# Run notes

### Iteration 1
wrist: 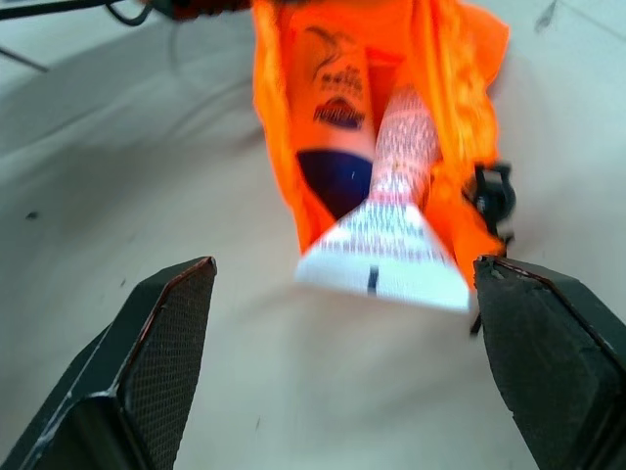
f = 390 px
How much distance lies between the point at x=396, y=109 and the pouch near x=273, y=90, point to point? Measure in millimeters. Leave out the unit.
63
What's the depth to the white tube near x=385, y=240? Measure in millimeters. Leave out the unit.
137
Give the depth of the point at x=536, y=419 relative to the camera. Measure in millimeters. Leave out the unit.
71

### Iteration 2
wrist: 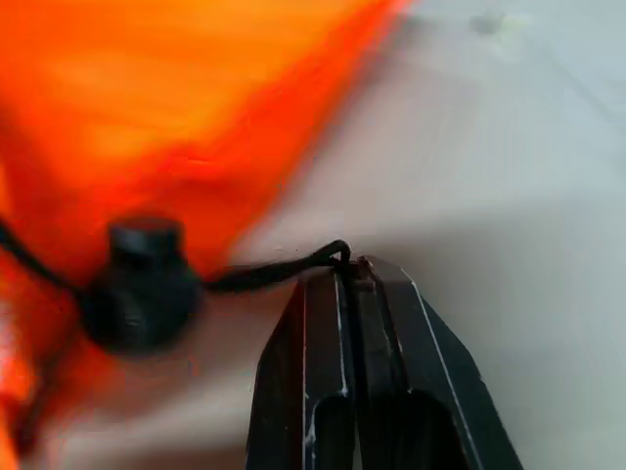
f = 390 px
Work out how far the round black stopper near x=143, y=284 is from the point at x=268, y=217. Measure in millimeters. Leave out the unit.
38
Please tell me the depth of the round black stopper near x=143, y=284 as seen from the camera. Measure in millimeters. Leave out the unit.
73
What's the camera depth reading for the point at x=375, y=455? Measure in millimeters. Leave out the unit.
62
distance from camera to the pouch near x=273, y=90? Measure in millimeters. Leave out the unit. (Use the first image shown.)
149
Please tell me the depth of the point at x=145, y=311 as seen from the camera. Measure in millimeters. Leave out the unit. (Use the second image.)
72
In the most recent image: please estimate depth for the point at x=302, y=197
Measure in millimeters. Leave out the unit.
110
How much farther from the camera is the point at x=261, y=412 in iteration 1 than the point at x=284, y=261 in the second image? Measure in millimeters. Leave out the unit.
46
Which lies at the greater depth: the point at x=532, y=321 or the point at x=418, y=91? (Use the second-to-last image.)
point at x=418, y=91
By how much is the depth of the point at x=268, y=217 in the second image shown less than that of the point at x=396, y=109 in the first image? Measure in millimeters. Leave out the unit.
78
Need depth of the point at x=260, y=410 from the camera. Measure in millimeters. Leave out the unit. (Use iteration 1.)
142
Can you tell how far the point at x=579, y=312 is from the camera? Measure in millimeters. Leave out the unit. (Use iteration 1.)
65
